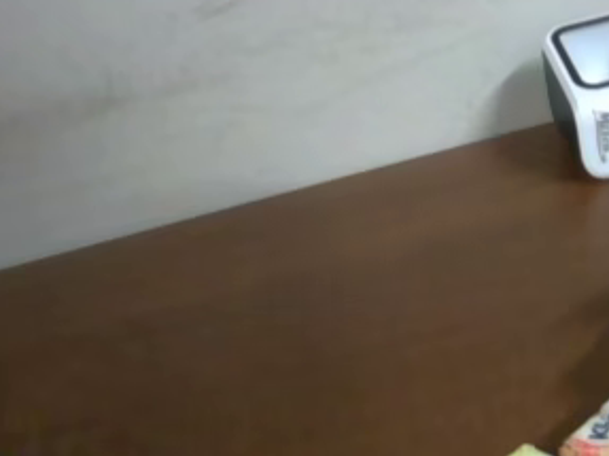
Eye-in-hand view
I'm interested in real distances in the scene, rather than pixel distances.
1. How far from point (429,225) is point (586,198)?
11.6 centimetres.
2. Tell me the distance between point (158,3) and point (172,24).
2.0 centimetres.
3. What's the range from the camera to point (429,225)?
51.6 centimetres.
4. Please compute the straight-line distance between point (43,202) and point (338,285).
32.6 centimetres.
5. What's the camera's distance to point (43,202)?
66.1 centimetres.
